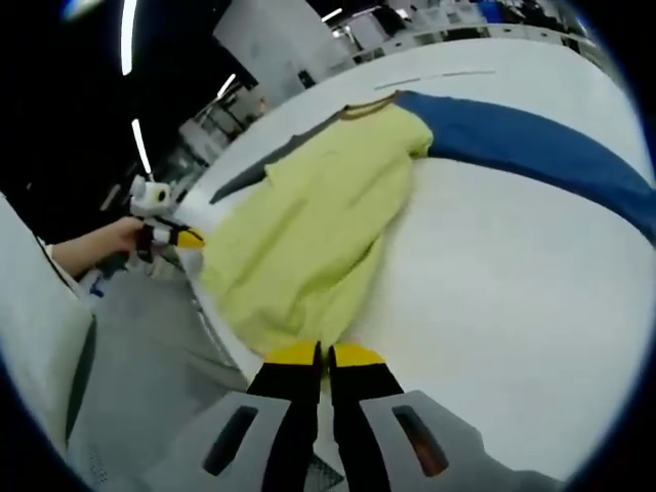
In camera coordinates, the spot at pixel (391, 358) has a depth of 4.3 inches.
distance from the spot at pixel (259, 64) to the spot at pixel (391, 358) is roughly 141.9 inches
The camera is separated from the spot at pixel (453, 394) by 3.0 inches.
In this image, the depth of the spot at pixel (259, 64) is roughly 88.4 inches.
